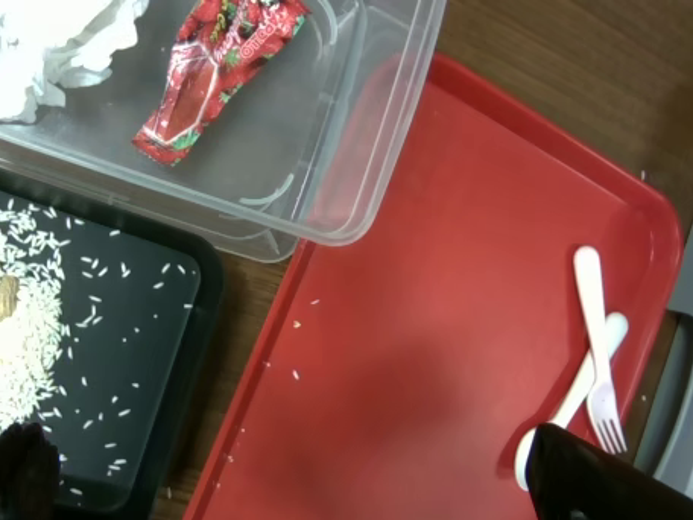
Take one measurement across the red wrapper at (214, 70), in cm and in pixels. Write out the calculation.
True size ≈ 4.3 cm
Edge pixels: (178, 37), (236, 90)
Size in the image = √((236 - 178)² + (90 - 37)²) = 79 px
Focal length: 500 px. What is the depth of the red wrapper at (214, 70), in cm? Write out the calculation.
Depth = focal length · true size / size in the image = 500 · 4.3 / 79 = 27.2 cm
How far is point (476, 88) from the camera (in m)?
0.339
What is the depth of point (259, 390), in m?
0.317
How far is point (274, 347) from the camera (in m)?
0.319
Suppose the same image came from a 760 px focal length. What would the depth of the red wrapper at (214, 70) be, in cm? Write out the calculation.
Depth = focal length · true size / size in the image = 760 · 4.3 / 79 = 41.4 cm
